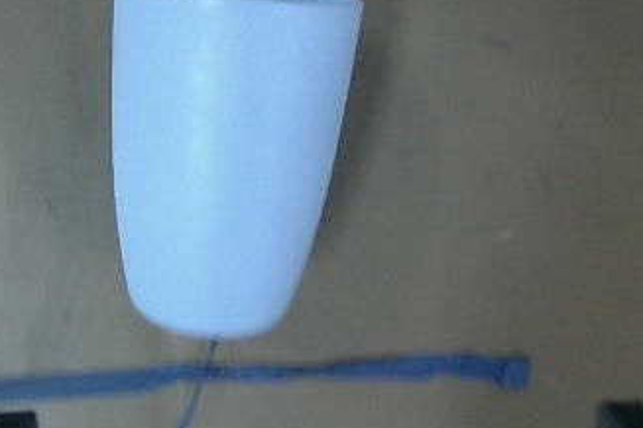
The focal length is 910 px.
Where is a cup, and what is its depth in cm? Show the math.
Pixel: (233, 67)
Edge pixels: (113, 147), (332, 168)
Span in the image = sqrt((332 - 113)^2 + (168 - 147)^2) = 220 px
True span ≈ 6.9 cm
Depth = focal length * true span / span in the image = 910 * 6.9 / 220 = 28.5 cm
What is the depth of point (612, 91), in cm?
33.4
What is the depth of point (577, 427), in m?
0.344
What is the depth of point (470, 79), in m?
0.333
